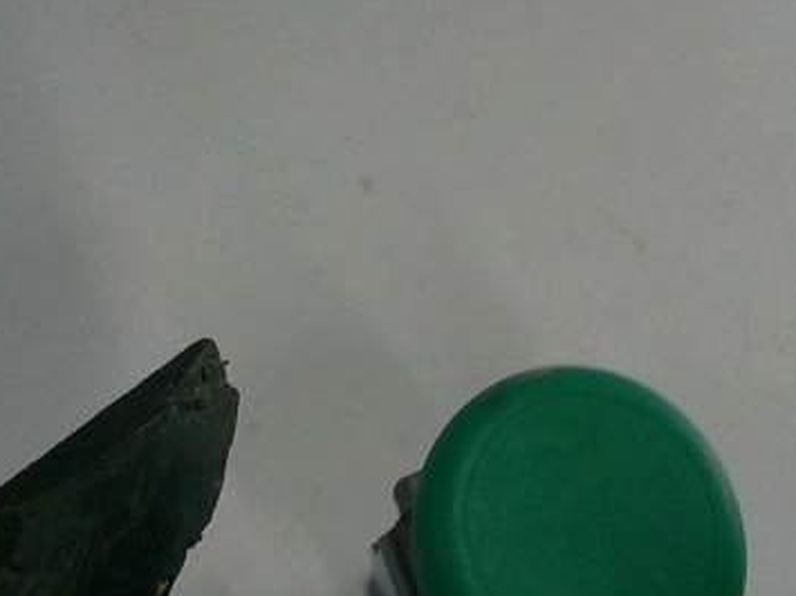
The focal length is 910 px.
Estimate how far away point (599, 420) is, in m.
0.100
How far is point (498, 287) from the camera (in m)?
0.197
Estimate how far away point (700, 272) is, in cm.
21.1
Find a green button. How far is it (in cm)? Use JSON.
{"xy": [579, 536], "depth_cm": 9.3}
